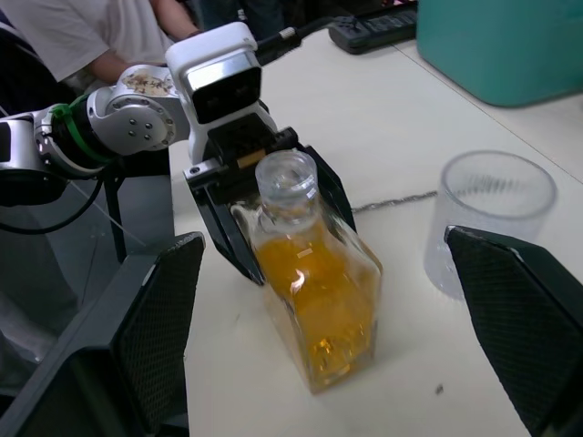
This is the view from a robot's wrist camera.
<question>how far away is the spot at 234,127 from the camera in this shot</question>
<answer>roughly 215 mm</answer>
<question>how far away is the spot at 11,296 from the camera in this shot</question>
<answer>roughly 795 mm</answer>
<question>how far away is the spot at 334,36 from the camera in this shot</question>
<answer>roughly 631 mm</answer>
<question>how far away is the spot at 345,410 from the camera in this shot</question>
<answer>roughly 230 mm</answer>
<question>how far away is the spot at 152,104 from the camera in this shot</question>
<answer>roughly 275 mm</answer>
